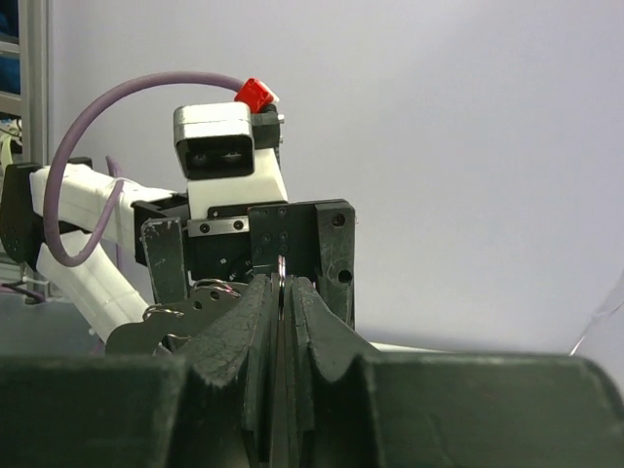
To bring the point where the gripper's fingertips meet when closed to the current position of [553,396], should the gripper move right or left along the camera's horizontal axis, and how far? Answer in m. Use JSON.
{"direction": "right", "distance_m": 0.030}

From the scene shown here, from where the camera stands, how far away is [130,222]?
0.38 meters

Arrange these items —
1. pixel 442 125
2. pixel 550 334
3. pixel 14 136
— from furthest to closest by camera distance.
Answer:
pixel 14 136, pixel 550 334, pixel 442 125

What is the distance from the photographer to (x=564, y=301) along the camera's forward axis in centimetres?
84.6

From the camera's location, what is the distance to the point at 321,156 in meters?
0.66

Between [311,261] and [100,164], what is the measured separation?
1.683 feet

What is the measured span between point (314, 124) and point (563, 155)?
16.24 inches

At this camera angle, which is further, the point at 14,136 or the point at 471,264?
the point at 14,136

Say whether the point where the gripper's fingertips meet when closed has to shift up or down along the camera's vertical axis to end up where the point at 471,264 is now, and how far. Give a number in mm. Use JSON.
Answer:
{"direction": "down", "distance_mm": 38}

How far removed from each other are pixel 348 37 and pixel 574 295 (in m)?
0.66

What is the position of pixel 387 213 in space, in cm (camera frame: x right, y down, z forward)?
(12.5, -3.5, 71.7)

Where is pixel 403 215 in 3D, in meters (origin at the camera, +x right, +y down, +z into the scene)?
(0.152, -0.030, 0.723)

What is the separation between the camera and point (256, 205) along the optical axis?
0.836 ft

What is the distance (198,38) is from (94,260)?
329 mm

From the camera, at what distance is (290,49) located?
1.935 feet

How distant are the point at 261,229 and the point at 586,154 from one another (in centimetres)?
68.0

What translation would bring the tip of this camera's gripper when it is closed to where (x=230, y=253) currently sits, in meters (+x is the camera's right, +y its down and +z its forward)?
(-0.037, -0.006, 0.100)

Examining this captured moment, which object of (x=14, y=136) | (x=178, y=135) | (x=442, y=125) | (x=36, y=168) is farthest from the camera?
(x=14, y=136)

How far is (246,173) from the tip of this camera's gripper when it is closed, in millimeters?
112

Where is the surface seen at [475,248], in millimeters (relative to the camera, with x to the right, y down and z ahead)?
(289, 25, 768)

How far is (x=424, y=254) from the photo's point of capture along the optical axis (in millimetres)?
763

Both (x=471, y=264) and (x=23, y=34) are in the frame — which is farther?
(x=471, y=264)

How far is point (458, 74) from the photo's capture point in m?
0.63

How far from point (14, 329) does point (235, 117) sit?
597 millimetres

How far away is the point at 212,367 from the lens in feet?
0.24

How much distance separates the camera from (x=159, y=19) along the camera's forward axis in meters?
0.56

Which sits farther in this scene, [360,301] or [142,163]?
[360,301]
